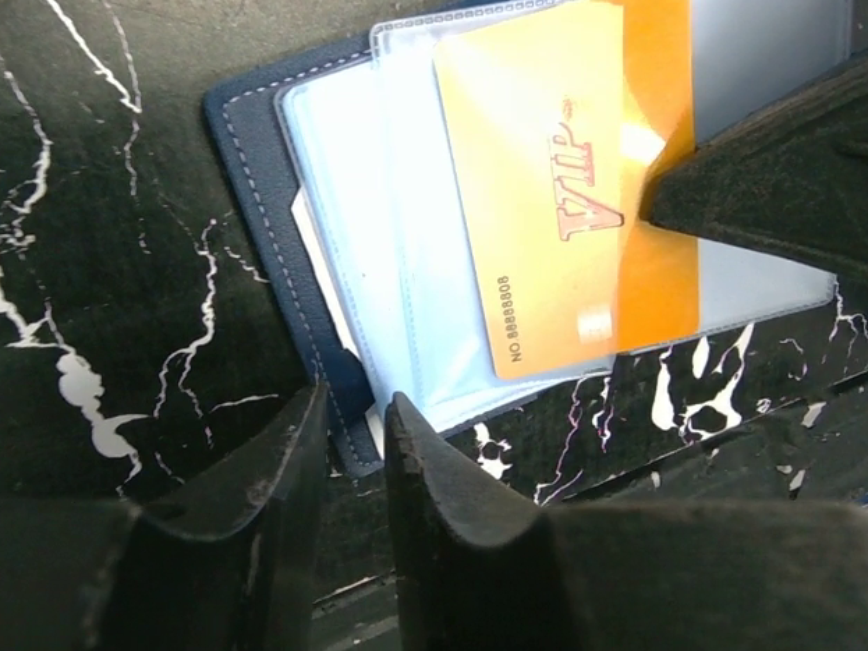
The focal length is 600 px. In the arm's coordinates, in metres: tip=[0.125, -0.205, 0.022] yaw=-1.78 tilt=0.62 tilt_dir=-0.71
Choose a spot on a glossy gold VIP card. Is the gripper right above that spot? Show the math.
Glossy gold VIP card: pixel (558, 138)
Going straight down, the gripper lands at: (345, 392)
Gap right in the picture ≈ 0.047 m
Gap up in the picture ≈ 0.062 m
Picture right, in the arm's axes = (cos(yaw), sin(yaw)) = (cos(-1.78), sin(-1.78)) = (-0.208, -0.978)
Picture up, in the arm's axes = (-sin(yaw), cos(yaw)) = (0.978, -0.208)
Move = gap right × picture right + gap up × picture up = 0.047 × (-0.208, -0.978) + 0.062 × (0.978, -0.208) = (0.051, -0.059) m
Target = tip + move = (0.125, -0.205) + (0.051, -0.059) = (0.176, -0.264) m
Length of the move = √(0.051² + (-0.059)²) = 0.078 m
Lined up (within 0.02 m)? 0.078 ≥ 0.02, so no
